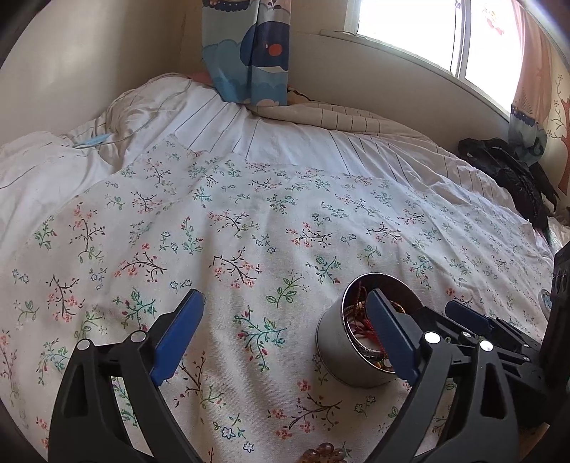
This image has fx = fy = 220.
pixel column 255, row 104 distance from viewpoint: 69.1 centimetres
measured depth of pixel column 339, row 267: 24.4 centimetres
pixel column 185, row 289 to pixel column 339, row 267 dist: 17.0 centimetres
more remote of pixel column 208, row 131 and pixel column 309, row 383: pixel column 208, row 131
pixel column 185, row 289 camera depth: 20.4 centimetres
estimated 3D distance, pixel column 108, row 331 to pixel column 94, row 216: 15.7 centimetres
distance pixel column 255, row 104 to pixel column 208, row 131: 28.7 centimetres
